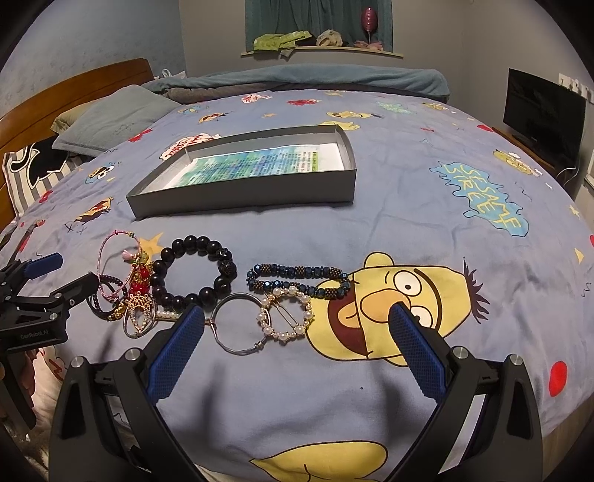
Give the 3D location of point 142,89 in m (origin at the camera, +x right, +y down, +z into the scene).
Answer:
(-0.906, -0.915, 0.899)

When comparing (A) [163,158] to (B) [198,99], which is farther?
(B) [198,99]

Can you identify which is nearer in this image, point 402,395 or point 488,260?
point 402,395

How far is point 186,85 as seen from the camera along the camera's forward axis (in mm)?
1026

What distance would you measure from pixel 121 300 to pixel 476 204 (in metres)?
0.432

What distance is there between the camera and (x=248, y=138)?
0.370 m

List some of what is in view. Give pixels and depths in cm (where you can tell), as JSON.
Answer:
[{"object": "dark monitor", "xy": [542, 111]}, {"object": "grey box", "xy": [245, 193], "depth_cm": 23.0}, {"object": "blue bead bracelet", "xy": [297, 280]}, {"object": "wire ring", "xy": [238, 323]}, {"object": "big black bead bracelet", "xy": [199, 273]}, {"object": "pearl clip", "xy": [286, 315], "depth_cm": 15.8}]

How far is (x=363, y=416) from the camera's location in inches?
4.06

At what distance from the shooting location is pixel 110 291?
18.9 cm

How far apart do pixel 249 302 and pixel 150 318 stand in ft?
0.320

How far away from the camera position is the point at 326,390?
119 mm

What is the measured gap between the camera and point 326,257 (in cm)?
18.4

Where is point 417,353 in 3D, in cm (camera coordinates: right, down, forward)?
(4.9, 4.4, 7.4)

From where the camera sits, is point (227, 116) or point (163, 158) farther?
point (227, 116)

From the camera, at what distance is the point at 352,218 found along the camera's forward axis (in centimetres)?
21.2

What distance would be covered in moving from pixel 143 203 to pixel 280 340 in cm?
24.2

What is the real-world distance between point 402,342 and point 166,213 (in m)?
0.282

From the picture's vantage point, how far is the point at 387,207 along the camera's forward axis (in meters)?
0.224
